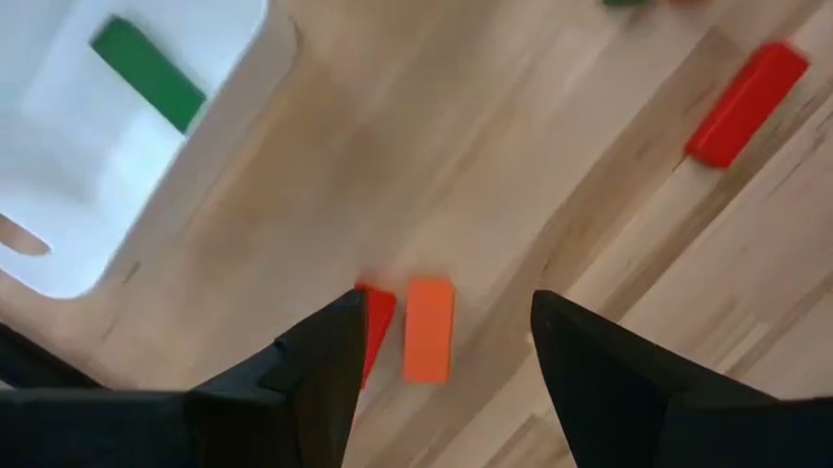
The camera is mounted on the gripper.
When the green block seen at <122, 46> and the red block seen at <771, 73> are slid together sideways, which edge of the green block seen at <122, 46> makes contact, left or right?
right
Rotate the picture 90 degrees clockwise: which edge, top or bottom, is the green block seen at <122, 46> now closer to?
top
